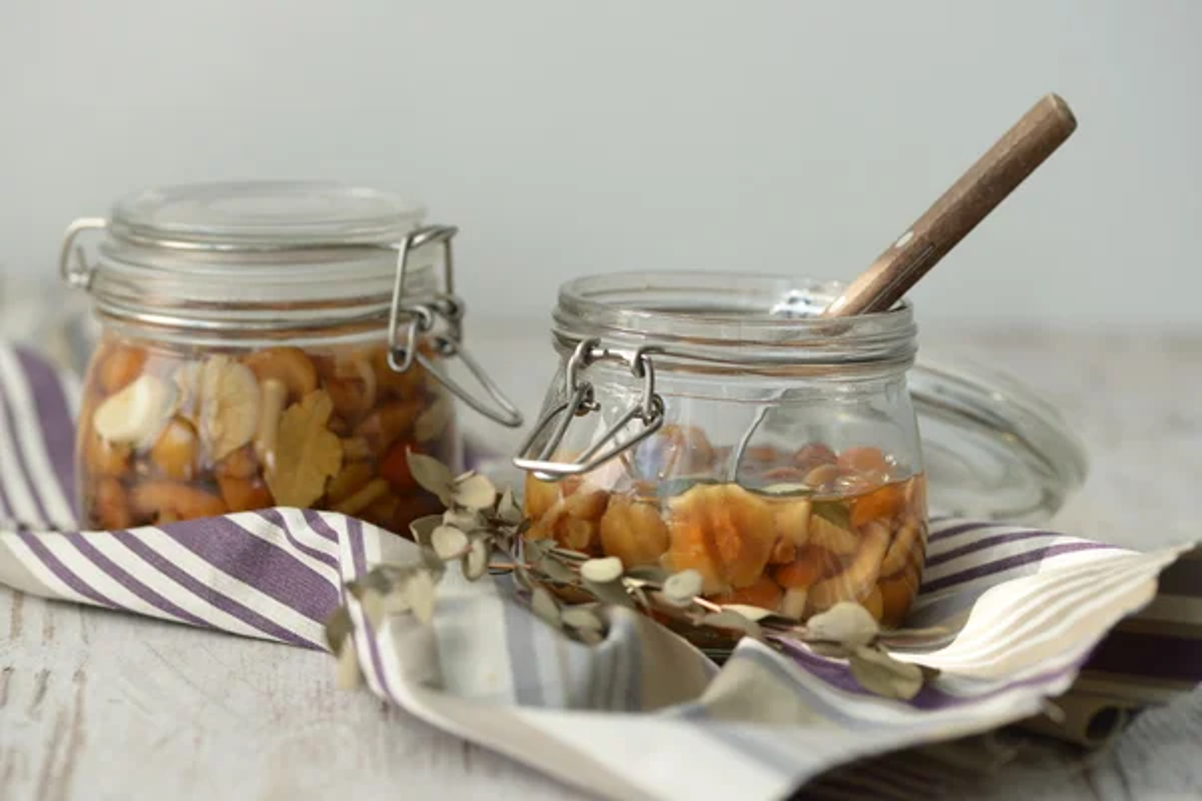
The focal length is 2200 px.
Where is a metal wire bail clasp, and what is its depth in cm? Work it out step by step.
Pixel: (445, 337)
Edges: (401, 241), (511, 427)
Apparent size = √((511 − 401)² + (427 − 241)²) = 216 px
True size ≈ 6.1 cm
Distance = focal length × true size ÷ apparent size = 2200 × 6.1 ÷ 216 = 62.1 cm
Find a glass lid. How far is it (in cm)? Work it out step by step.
Pixel: (263, 217)
Edges: (111, 221), (423, 213)
Apparent size = √((423 − 111)² + (221 − 213)²) = 312 px
True size ≈ 8.9 cm
Distance = focal length × true size ÷ apparent size = 2200 × 8.9 ÷ 312 = 62.8 cm
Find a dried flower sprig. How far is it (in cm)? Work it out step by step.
Pixel: (597, 591)
Edges: (375, 567), (928, 669)
Apparent size = √((928 − 375)² + (669 − 567)²) = 562 px
True size ≈ 13.3 cm
Distance = focal length × true size ÷ apparent size = 2200 × 13.3 ÷ 562 = 52.1 cm
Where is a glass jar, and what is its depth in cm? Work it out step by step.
Pixel: (269, 355)
Edges: (89, 371), (461, 335)
Apparent size = √((461 − 89)² + (371 − 335)²) = 374 px
True size ≈ 10.3 cm
Distance = focal length × true size ÷ apparent size = 2200 × 10.3 ÷ 374 = 60.6 cm
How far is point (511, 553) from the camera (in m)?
0.555
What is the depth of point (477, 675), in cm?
49.4
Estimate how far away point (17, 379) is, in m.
0.757
